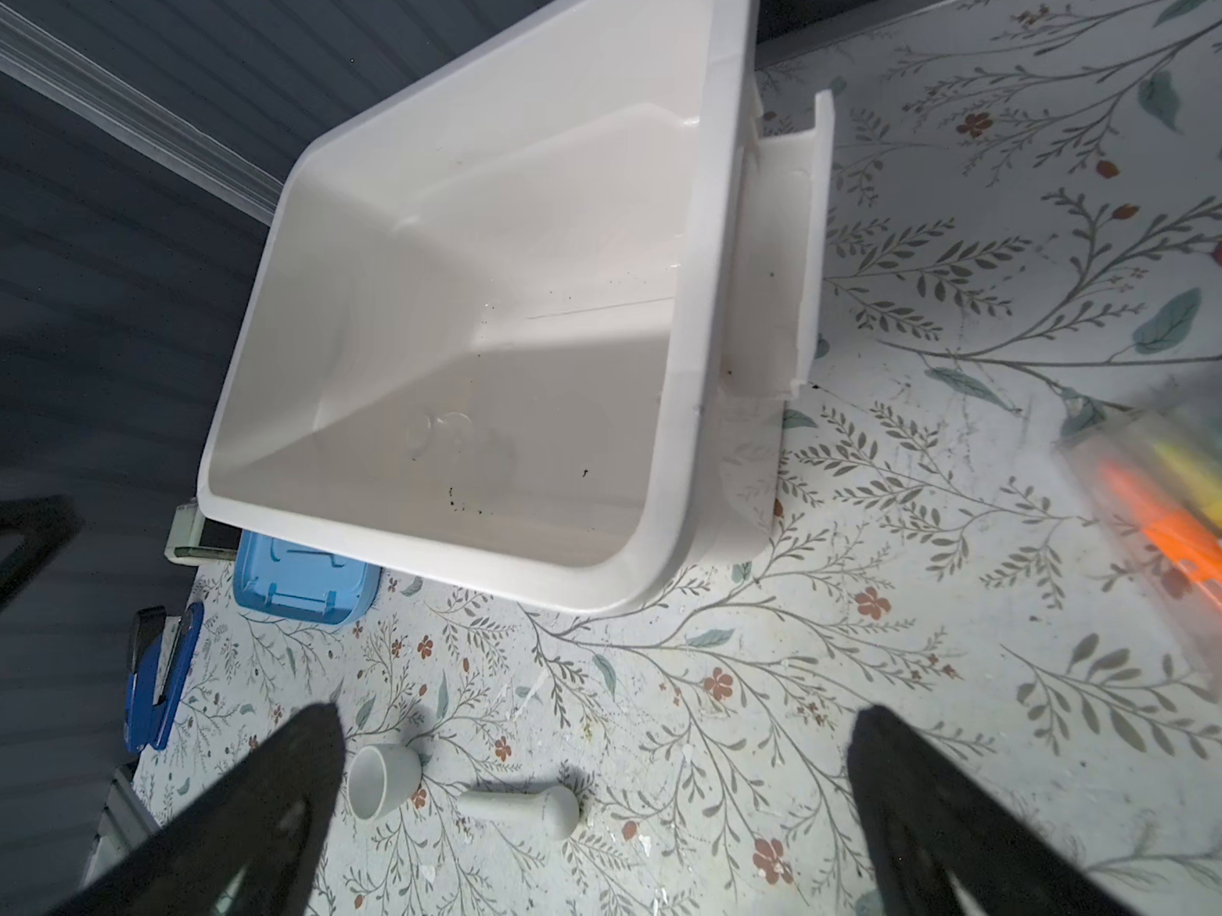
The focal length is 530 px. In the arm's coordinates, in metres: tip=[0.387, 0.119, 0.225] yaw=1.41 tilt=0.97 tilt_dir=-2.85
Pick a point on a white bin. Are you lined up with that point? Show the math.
White bin: pixel (527, 340)
Going straight down, the gripper lands at: (820, 677)
Gap right in the image ≈ -0.193 m
Gap up in the image ≈ 0.239 m
Image right, in the arm's axes = (cos(yaw), sin(yaw)) = (cos(1.41), sin(1.41)) = (0.160, 0.987)
Image up, in the arm's axes = (-sin(yaw), cos(yaw)) = (-0.987, 0.160)
Move = gap right × image right + gap up × image up = -0.193 × (0.160, 0.987) + 0.239 × (-0.987, 0.160) = (-0.267, -0.152) m
Goal = tip + move = (0.387, 0.119) + (-0.267, -0.152) = (0.120, -0.033) m
Distance to move = √((-0.267)² + (-0.152)²) = 0.307 m
Lined up (within 0.02 m)? 0.307 ≥ 0.02, so no
